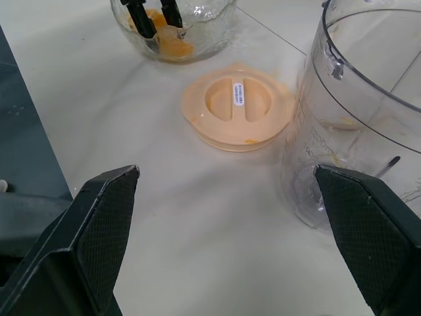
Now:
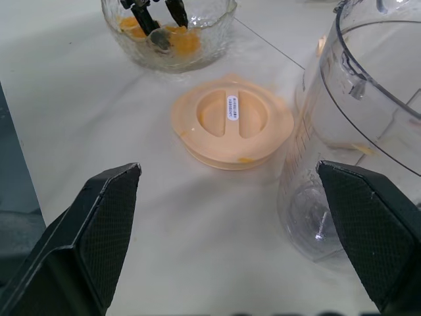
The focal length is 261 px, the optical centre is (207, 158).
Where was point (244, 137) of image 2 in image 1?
[250, 120]
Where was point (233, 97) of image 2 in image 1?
[239, 84]
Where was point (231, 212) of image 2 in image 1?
[239, 189]
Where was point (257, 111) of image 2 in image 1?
[261, 97]
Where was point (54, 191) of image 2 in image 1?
[79, 175]
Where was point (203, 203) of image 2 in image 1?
[214, 181]
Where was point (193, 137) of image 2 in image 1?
[203, 122]
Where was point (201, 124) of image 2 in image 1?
[210, 110]
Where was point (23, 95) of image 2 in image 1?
[44, 90]
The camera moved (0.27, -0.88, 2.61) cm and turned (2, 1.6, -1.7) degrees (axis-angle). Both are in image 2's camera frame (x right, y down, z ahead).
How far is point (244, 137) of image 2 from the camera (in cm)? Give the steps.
Same point in image 1: (250, 120)
Lens distortion: small
With the camera's turn undone = (250, 120) rotated by (-2, -1.6, 1.7) degrees = (243, 131)
Shift in y = 131 - 137 = -6 px, too small to triangulate
Depth by eye ≈ 28.9 cm
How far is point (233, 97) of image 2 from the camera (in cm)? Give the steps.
Same point in image 1: (239, 84)
Lens distortion: small
With the camera's turn undone = (239, 84) rotated by (-2, -1.6, 1.7) degrees = (233, 95)
Shift in y = 95 - 97 = -2 px, too small to triangulate
Depth by eye ≈ 30.7 cm
